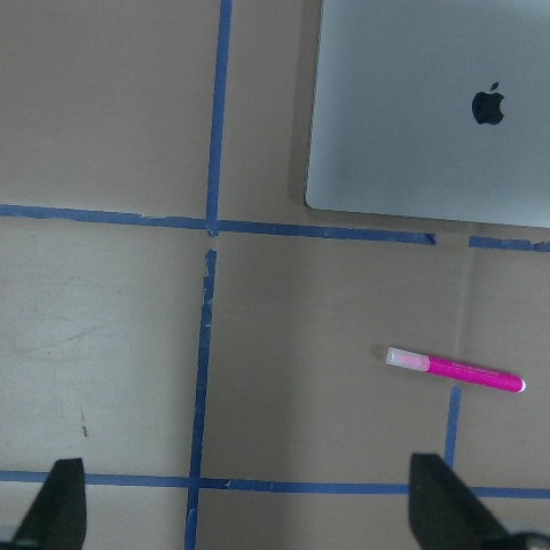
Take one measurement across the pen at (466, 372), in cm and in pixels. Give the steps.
True span ≈ 13.6 cm
Edge pixels: (386, 354), (525, 386)
Span in pixels = √((525 − 386)² + (386 − 354)²) = 143 px
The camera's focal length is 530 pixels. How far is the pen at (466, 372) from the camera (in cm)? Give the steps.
Depth = focal length × true span ÷ span in pixels = 530 × 13.6 ÷ 143 = 50.4 cm
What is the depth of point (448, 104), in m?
0.469
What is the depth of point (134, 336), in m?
0.481
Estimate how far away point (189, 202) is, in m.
0.473
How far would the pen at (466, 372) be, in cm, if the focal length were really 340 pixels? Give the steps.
Depth = focal length × true span ÷ span in pixels = 340 × 13.6 ÷ 143 = 32.3 cm
